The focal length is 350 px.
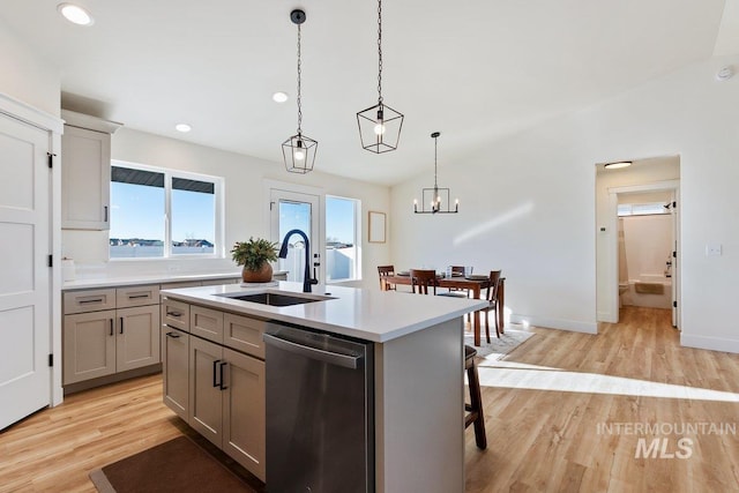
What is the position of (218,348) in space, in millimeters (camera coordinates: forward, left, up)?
(1869, 803, -542)

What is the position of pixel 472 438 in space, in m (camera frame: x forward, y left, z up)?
(2.21, -0.65, -1.21)

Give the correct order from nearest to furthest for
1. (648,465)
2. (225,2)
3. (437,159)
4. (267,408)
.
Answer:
(267,408), (648,465), (225,2), (437,159)

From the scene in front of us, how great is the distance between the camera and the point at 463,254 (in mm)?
6043

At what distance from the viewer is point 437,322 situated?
138 centimetres

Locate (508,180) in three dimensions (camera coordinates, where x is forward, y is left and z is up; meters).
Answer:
(5.55, -2.20, 1.04)

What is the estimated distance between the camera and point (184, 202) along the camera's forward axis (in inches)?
163

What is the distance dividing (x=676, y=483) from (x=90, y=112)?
5096 mm

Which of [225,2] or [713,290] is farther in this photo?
[713,290]

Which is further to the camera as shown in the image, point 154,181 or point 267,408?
point 154,181

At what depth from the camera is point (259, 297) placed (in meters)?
2.42

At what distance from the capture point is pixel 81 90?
2.98 m

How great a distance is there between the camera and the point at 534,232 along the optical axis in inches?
208

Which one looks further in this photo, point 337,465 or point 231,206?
point 231,206

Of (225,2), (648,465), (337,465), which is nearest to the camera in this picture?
(337,465)

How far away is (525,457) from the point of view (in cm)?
198

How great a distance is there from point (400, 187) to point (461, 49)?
12.5ft

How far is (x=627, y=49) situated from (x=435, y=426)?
4165mm

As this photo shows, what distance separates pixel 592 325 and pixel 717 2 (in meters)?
3.60

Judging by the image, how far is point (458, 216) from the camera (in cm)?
612

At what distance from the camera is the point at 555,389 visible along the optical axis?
2.89m

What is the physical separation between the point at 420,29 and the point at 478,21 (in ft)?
1.57

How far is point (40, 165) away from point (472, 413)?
340 centimetres
